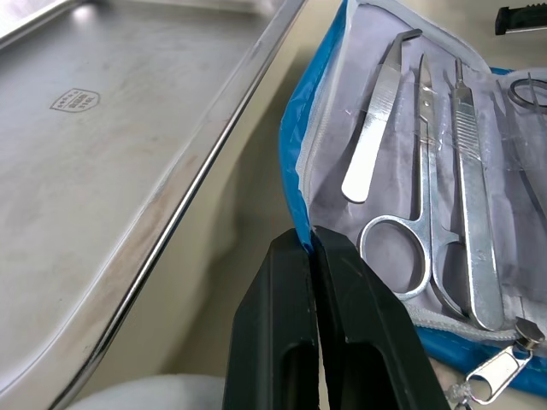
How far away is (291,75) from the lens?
18.4cm

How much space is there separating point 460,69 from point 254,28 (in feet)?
0.422

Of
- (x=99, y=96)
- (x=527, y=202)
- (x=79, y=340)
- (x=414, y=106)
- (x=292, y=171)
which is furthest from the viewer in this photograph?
(x=99, y=96)

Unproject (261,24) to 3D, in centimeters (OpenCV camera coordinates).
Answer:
(-0.9, -12.0, 22.4)

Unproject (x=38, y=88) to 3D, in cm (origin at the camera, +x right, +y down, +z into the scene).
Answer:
(-13.7, -6.7, 19.2)

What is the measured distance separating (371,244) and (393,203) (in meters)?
0.019

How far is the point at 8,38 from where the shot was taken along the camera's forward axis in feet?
0.725

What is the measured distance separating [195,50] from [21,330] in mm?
174

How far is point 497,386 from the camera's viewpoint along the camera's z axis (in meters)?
0.087

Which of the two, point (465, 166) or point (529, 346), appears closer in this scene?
point (529, 346)

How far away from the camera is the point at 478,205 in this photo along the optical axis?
118mm

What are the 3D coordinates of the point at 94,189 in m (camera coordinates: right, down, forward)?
(-0.075, -0.006, 0.138)

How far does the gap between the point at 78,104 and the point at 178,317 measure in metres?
0.139

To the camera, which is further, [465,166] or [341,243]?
[465,166]

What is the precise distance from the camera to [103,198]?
13.4 cm

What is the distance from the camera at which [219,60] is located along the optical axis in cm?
19.8

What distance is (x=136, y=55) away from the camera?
20.9 cm

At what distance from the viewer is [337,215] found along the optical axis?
10.9 cm

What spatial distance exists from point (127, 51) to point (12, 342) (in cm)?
18.1

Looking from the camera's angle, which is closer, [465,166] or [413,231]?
[413,231]

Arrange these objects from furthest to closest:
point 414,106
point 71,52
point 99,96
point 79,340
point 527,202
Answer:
point 71,52 > point 99,96 > point 414,106 > point 527,202 > point 79,340

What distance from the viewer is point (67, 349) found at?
0.077 metres
